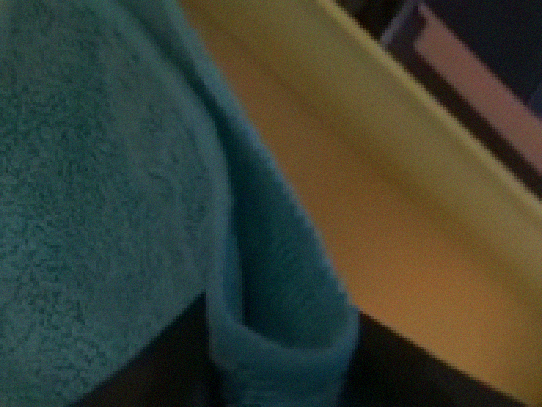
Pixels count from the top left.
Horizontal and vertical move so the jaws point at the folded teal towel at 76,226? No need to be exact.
Left by 5 cm, up by 1 cm
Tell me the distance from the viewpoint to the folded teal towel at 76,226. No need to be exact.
15 cm
